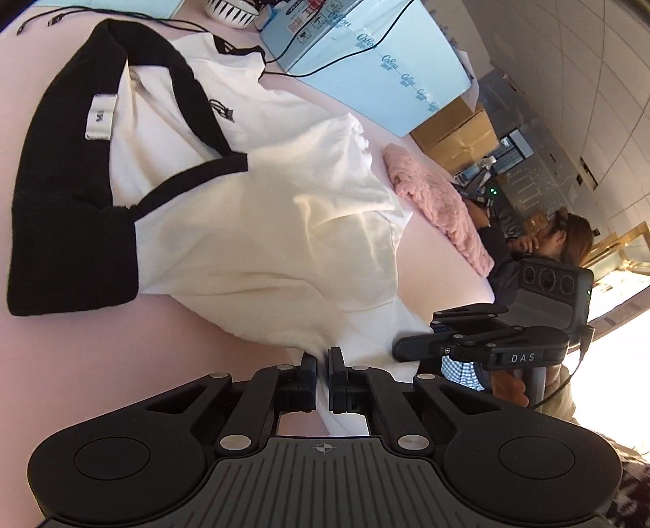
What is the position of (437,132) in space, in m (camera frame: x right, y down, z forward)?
(0.390, -0.517, 0.917)

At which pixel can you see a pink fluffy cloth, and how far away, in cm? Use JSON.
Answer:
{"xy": [434, 202], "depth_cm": 55.4}

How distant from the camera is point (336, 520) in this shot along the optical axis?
0.04 meters

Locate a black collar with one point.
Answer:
(61, 195)

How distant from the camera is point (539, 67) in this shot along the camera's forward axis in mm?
2749

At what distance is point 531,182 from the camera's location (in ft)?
17.00

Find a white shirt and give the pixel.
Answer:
(260,227)

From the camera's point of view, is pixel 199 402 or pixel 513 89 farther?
pixel 513 89

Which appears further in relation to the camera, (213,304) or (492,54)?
(492,54)

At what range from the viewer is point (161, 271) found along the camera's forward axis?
0.15 metres

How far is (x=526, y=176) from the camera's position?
17.148 ft

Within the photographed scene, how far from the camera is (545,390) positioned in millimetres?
232

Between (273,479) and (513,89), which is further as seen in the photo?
(513,89)

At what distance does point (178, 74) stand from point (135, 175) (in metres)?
0.12

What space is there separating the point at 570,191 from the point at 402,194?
6.41 m

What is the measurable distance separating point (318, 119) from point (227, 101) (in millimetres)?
129

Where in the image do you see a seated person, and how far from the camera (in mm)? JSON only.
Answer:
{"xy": [548, 243], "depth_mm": 858}

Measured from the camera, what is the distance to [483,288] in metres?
0.66

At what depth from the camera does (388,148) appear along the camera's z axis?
0.54 meters

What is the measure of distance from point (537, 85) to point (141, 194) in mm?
5760

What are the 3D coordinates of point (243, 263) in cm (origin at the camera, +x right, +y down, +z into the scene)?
(-4.8, -1.0, 17.6)
